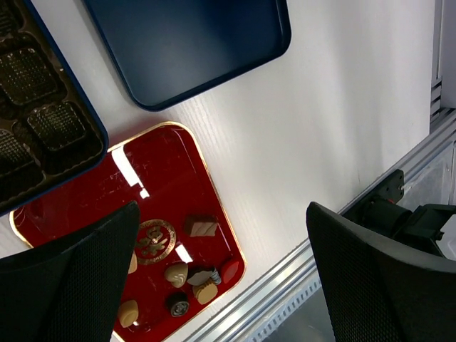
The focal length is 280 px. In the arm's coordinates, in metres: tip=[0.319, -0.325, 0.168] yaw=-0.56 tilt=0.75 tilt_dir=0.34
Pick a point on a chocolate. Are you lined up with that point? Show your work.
Chocolate: at (176, 274)
Where the gripper would land if lowered vertically: (147, 150)
Error right in the image ≈ 0.020 m
Error up in the image ≈ -0.149 m
Image right, in the arm's axes = (cos(yaw), sin(yaw)) = (cos(-0.56), sin(-0.56)) = (0.847, -0.531)
Image up, in the arm's axes = (-sin(yaw), cos(yaw)) = (0.531, 0.847)
Move = error right × image right + error up × image up = 0.020 × (0.847, -0.531) + (-0.149) × (0.531, 0.847) = (-0.062, -0.137) m
New position = tip + move = (0.319, -0.325) + (-0.062, -0.137) = (0.257, -0.462) m
Distance to move = √((-0.062)² + (-0.137)²) = 0.150 m
Lined up (within 0.02 m)? 0.150 ≥ 0.02, so no
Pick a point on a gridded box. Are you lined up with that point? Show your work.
Gridded box: at (35, 122)
Where the gripper would land if lowered vertically: (147, 150)
Error right in the image ≈ -0.085 m
Error up in the image ≈ 0.033 m
Image right, in the arm's axes = (cos(yaw), sin(yaw)) = (cos(-0.56), sin(-0.56)) = (0.847, -0.531)
Image up, in the arm's axes = (-sin(yaw), cos(yaw)) = (0.531, 0.847)
Move = error right × image right + error up × image up = -0.085 × (0.847, -0.531) + 0.033 × (0.531, 0.847) = (-0.054, 0.073) m
New position = tip + move = (0.319, -0.325) + (-0.054, 0.073) = (0.265, -0.252) m
Distance to move = √((-0.054)² + 0.073²) = 0.091 m
Lined up (within 0.02 m)? 0.091 ≥ 0.02, so no
